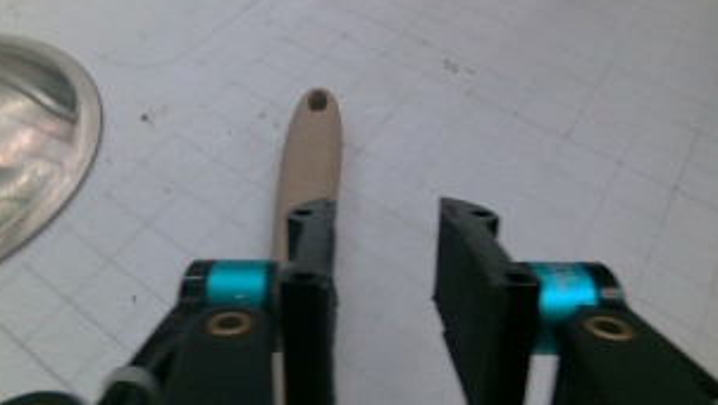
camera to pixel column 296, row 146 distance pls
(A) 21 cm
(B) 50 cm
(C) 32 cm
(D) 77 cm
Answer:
(A) 21 cm
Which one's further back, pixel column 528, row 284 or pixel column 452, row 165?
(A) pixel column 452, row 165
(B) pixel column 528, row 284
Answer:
(A) pixel column 452, row 165
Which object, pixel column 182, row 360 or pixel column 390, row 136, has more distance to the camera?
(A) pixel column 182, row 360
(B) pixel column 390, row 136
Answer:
(B) pixel column 390, row 136
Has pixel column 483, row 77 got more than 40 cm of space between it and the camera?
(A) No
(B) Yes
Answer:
(A) No
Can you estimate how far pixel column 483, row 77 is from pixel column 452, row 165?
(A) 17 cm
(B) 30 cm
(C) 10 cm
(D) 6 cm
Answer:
(D) 6 cm
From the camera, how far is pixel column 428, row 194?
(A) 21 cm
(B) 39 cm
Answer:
(A) 21 cm
